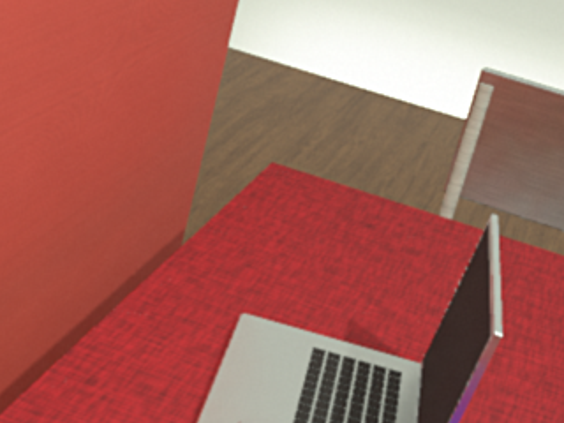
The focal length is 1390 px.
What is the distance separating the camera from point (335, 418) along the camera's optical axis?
61.01 inches

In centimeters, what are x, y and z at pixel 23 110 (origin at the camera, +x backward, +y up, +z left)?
(-154.8, 11.4, 28.9)

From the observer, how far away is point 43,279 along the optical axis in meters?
1.795

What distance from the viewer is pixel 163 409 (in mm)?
1499

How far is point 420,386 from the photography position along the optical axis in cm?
165.6

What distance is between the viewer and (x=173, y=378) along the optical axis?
1572mm

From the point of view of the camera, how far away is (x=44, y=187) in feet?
5.555

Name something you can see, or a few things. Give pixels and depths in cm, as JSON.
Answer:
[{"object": "laptop", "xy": [363, 393], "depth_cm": 162.2}]

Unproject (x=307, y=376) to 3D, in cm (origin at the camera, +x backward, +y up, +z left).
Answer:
(-162.8, -19.2, -3.0)

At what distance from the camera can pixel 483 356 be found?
4.423 feet

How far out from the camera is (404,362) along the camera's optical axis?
173.1cm
